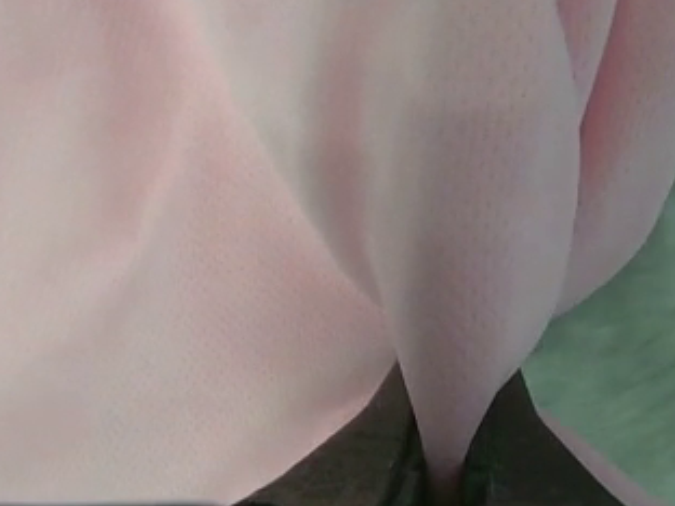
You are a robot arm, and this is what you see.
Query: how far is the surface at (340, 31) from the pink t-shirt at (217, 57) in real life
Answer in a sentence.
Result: The surface at (340, 31) lies at a distance from the pink t-shirt at (217, 57) of about 3.8 cm.
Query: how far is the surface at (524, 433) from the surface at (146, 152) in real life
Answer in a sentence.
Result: The surface at (524, 433) lies at a distance from the surface at (146, 152) of about 11.2 cm.
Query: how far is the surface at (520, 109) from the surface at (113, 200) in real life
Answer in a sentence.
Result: The surface at (520, 109) lies at a distance from the surface at (113, 200) of about 10.3 cm.
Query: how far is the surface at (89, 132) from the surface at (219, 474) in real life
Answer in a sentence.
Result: The surface at (89, 132) lies at a distance from the surface at (219, 474) of about 7.7 cm.
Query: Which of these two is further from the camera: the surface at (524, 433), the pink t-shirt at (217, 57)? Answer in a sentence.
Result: Depth comparison of the surface at (524, 433) and the pink t-shirt at (217, 57): the farther is the pink t-shirt at (217, 57).
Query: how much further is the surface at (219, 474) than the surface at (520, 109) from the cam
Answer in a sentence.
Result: Along the viewing axis, the surface at (219, 474) lies beyond the surface at (520, 109) by 8.6 cm.
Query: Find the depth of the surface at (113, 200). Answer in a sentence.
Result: In this image, the depth of the surface at (113, 200) is roughly 18.4 cm.
